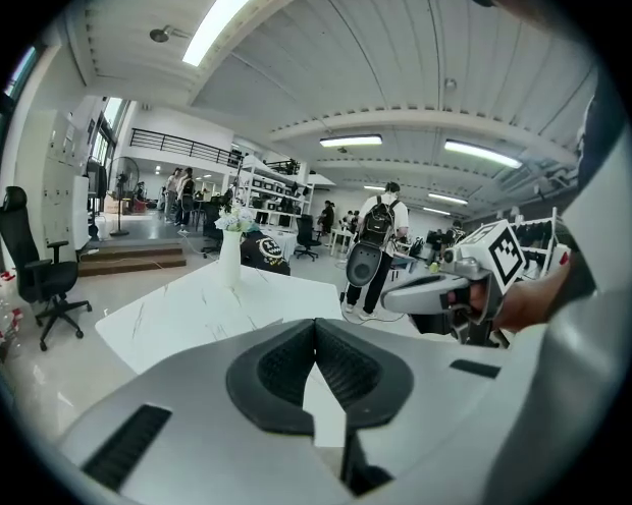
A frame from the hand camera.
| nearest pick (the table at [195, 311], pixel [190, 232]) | table at [195, 311] |
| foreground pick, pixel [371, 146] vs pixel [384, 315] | pixel [384, 315] |
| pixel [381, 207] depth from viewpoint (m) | 1.63 |
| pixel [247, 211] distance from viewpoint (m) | 0.59 |
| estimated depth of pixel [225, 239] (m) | 0.56 |
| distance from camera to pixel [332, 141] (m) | 2.48 |
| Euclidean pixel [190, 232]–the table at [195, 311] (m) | 3.49 |
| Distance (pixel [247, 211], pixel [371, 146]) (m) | 3.67 |
